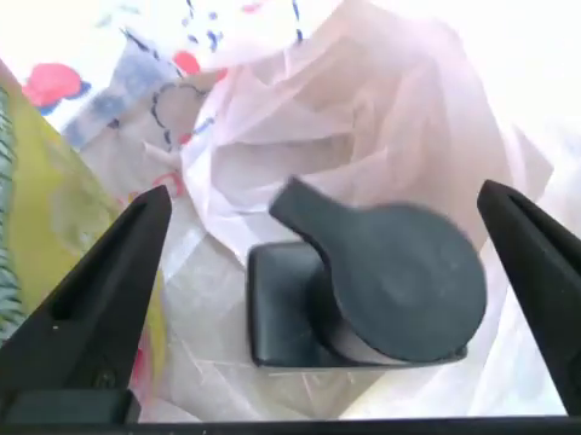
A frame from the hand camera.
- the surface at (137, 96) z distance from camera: 0.213 meters
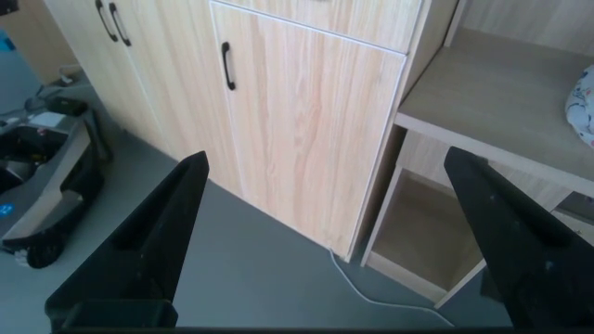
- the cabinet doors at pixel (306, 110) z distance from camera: 0.671 meters
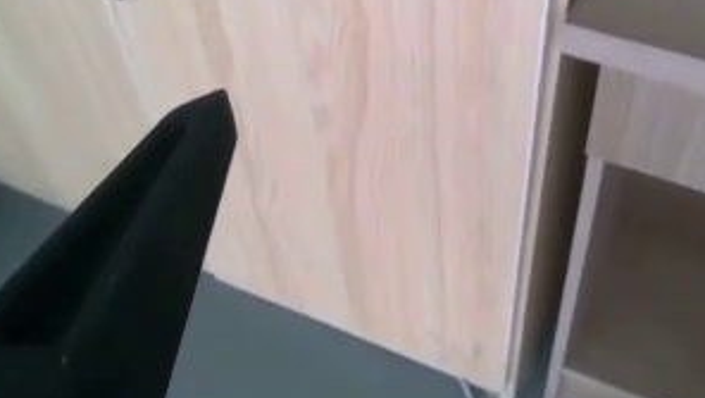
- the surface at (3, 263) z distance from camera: 1.212 meters
